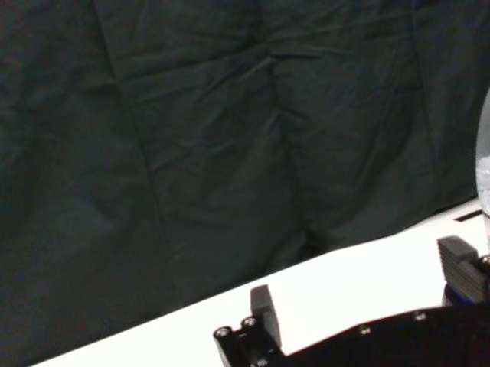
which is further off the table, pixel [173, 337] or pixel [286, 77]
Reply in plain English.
Of pixel [173, 337] and pixel [286, 77], pixel [286, 77] is higher.

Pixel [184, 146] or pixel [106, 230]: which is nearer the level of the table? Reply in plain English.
Of pixel [184, 146] and pixel [106, 230], pixel [106, 230] is lower.

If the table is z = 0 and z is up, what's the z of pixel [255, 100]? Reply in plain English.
Relative to the table, the height of pixel [255, 100] is 208 millimeters.

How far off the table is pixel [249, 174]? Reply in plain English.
Measured up from the table, pixel [249, 174] is at 128 millimeters.

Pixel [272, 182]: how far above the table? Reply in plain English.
Pixel [272, 182] is 109 millimeters above the table.

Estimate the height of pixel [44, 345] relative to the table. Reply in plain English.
Measured up from the table, pixel [44, 345] is at 18 millimeters.

